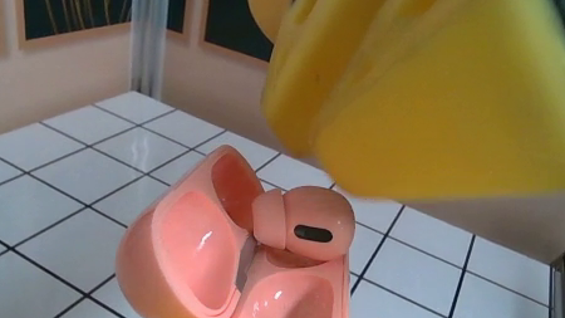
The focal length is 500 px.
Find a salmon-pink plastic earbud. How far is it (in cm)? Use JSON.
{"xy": [308, 221], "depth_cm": 9.8}
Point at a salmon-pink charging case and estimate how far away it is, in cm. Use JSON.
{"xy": [182, 254], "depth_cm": 8.7}
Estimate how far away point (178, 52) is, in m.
0.86
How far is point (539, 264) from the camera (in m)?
0.63
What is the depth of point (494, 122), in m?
0.07
